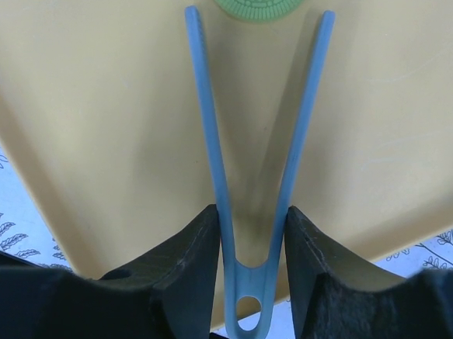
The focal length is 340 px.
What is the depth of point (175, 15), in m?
0.139
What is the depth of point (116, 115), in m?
0.146
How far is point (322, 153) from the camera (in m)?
0.149
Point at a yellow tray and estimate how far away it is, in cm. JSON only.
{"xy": [444, 134], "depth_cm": 14.7}
